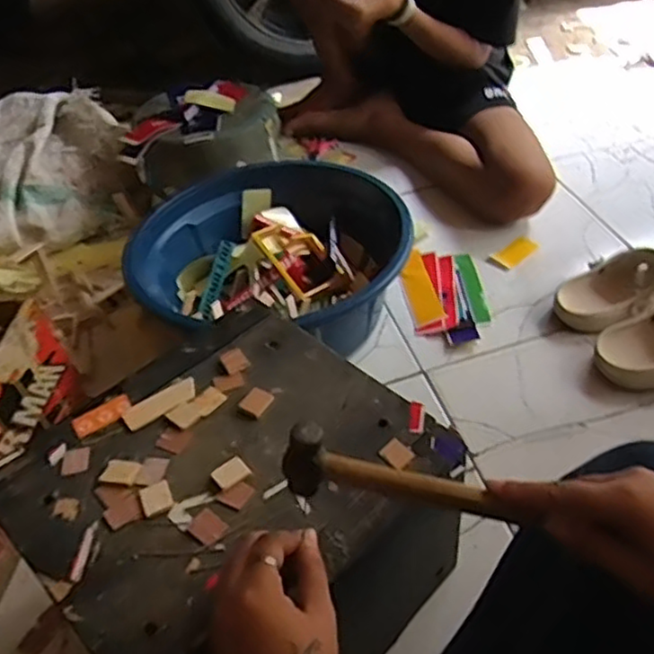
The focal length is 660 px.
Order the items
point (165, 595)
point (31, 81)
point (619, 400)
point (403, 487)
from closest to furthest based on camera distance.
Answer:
point (403, 487) → point (165, 595) → point (619, 400) → point (31, 81)

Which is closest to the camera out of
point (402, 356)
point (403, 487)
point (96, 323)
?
point (403, 487)

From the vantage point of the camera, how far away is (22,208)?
109.4 centimetres

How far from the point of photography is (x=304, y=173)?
0.958m

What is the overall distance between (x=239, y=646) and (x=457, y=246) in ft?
2.571

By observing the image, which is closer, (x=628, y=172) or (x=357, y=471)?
(x=357, y=471)

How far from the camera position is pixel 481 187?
104.8 cm

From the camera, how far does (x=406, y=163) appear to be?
4.029 ft

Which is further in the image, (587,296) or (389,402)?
(587,296)

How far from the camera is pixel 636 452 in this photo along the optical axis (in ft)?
1.701

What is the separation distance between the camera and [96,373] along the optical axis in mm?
921

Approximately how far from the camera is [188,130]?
1.066 meters

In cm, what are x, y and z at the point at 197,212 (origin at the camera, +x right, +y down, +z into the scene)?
(-17.8, -16.2, 94.9)

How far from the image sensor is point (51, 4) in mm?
1928

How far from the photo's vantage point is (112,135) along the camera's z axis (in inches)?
46.80

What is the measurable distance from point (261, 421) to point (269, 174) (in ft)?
1.733

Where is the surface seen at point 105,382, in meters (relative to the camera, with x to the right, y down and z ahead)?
(-0.284, 0.070, 0.914)

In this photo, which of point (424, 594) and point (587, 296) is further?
point (587, 296)

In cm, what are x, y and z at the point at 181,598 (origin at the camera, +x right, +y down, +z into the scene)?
(-9.3, 17.8, 46.2)

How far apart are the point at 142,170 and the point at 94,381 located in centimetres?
42.7

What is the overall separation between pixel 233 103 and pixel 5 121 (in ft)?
1.533

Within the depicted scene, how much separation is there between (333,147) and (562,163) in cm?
44.1

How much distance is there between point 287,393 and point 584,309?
49.2 cm
